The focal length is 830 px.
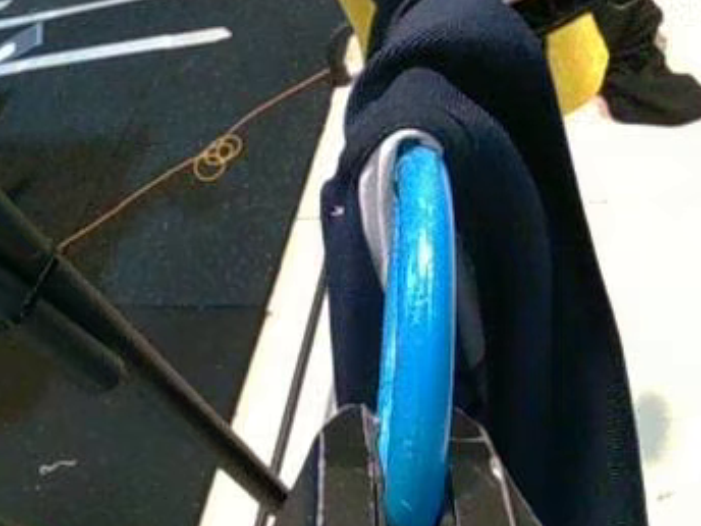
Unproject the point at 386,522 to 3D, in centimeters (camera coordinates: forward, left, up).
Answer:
(7.9, -0.3, -2.5)

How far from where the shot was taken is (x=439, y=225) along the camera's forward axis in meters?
0.095

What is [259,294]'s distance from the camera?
4.251ft

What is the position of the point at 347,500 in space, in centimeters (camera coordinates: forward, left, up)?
(8.0, 0.0, -2.3)

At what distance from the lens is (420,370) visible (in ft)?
0.273

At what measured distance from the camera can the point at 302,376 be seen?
1.183 meters

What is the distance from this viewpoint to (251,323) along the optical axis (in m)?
1.266

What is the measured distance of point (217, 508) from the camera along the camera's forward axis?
1102 mm

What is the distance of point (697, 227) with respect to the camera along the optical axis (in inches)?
44.89

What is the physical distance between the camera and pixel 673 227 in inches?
45.36

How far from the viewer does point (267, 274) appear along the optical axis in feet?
4.320
